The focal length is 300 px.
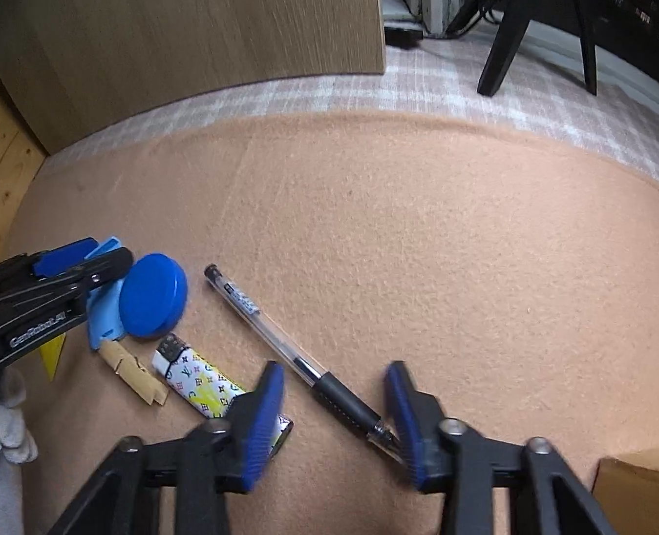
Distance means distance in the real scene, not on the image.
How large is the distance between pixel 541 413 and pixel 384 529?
0.089m

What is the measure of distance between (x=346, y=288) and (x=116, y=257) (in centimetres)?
15.0

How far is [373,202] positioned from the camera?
0.509ft

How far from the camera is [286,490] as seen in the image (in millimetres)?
110

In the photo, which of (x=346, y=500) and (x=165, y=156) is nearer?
(x=346, y=500)

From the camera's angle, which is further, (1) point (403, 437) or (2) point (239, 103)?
(2) point (239, 103)

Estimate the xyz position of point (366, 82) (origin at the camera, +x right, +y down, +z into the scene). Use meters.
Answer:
(0.028, -0.144, 0.202)

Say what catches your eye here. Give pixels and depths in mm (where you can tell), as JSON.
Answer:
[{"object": "tan felt-covered tabletop", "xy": [431, 245], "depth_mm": 141}, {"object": "wooden clothespin", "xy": [134, 371], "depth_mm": 132}, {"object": "round dark blue lid", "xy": [153, 297], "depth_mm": 146}, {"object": "torn cardboard box", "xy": [649, 494]}, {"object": "clear pen", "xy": [292, 347]}]

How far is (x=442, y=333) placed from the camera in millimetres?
125

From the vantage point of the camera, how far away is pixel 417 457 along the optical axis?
6.5 centimetres

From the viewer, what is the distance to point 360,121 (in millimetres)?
180

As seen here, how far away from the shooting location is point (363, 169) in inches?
6.48

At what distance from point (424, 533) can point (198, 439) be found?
0.110m

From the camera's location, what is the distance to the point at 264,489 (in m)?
0.111

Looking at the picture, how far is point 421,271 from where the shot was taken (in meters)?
0.137

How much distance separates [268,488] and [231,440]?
7.1 centimetres

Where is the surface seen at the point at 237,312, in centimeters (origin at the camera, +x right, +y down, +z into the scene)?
(-4.5, 2.2, 14.3)
